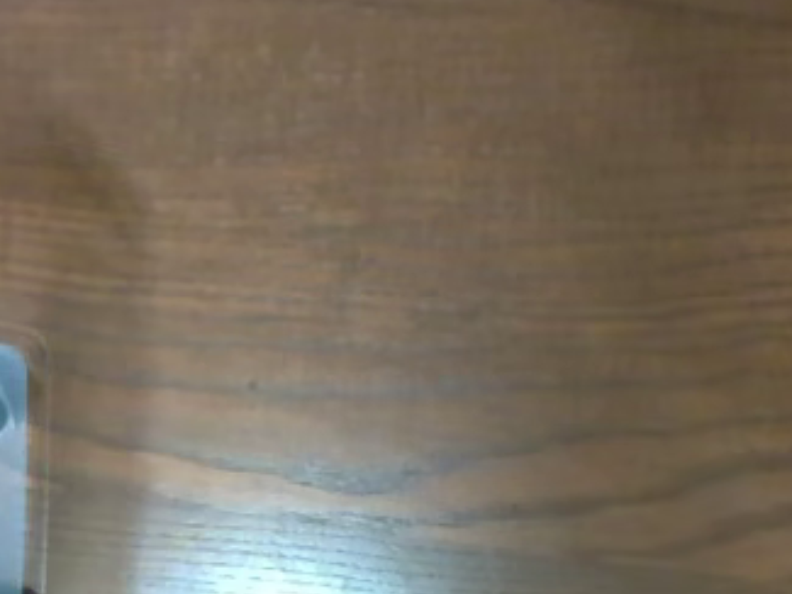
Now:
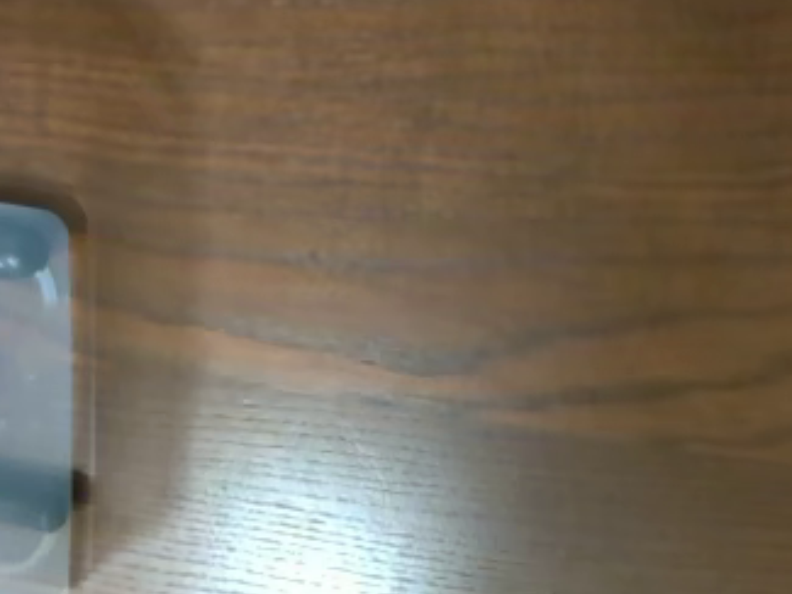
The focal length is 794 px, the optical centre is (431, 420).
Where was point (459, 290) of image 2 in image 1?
[388, 415]
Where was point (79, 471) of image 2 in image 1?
[29, 589]
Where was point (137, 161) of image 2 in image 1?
[91, 300]
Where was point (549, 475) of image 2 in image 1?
[478, 588]
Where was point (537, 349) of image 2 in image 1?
[462, 468]
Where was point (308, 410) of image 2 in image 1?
[249, 528]
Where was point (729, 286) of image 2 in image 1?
[635, 407]
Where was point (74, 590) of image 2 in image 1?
out of view
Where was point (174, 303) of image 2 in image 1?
[123, 429]
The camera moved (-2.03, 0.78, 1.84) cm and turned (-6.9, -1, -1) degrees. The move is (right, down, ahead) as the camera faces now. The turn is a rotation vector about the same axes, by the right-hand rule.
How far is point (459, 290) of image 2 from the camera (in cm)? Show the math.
In image 1: (388, 415)
Lens distortion: small
With the camera's turn undone = (388, 415) rotated by (6.9, 1, 1) degrees = (403, 318)
Disparity in x = 403 − 459 = -56 px
Pixels from centre = 403 − 431 = -28 px
Depth = (focal length × move right − pixels from centre × move ahead) / disparity = (794 × (-2.03) − (-28) × 1.84) / (-56) = (-1611.82 − (-51.52)) / (-56) = -1560.3 / (-56) = 27.9 cm
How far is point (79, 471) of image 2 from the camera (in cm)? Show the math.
In image 1: (29, 589)
Lens distortion: small
With the camera's turn undone = (29, 589) rotated by (6.9, 1, 1) degrees = (51, 483)
Disparity in x = 51 − 79 = -28 px
Pixels from centre = 51 − 431 = -380 px
Depth = (focal length × move right − pixels from centre × move ahead) / disparity = (794 × (-2.03) − (-380) × 1.84) / (-28) = (-1611.82 − (-699.2)) / (-28) = -912.62 / (-28) = 32.6 cm
